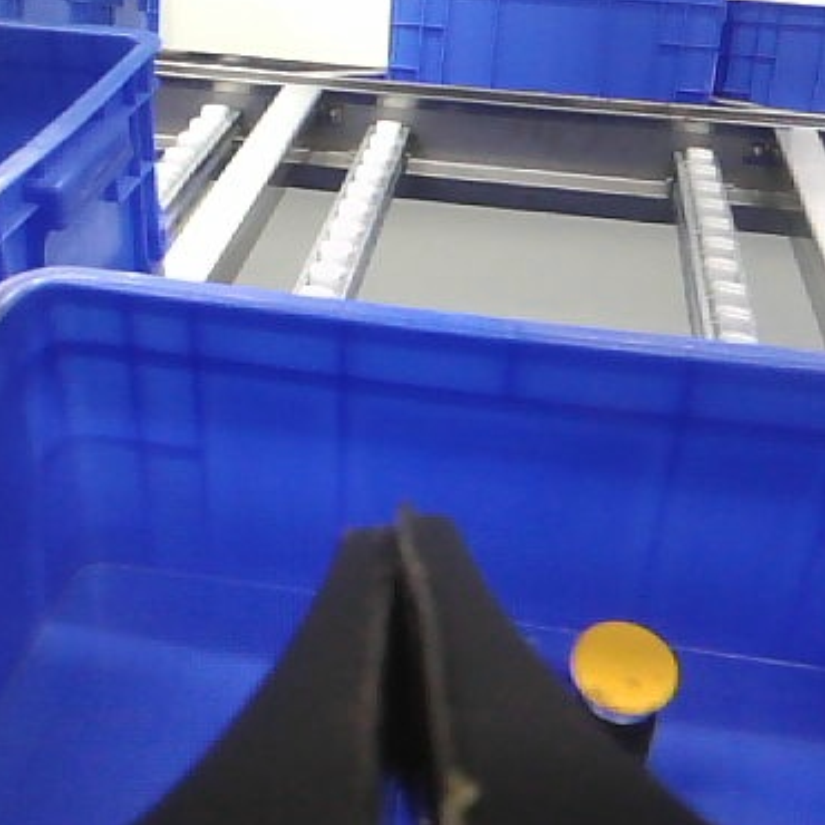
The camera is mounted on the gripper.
Distance between the blue crate seen at (489,27) and the yellow button seen at (623,663) please
In cm, please.
Approx. 116.6 cm.
The yellow button — how wide is it in reality, in cm?
Approx. 3.8 cm.
Which is closest to the camera between the blue crate seen at (489,27) and the yellow button?
The yellow button.
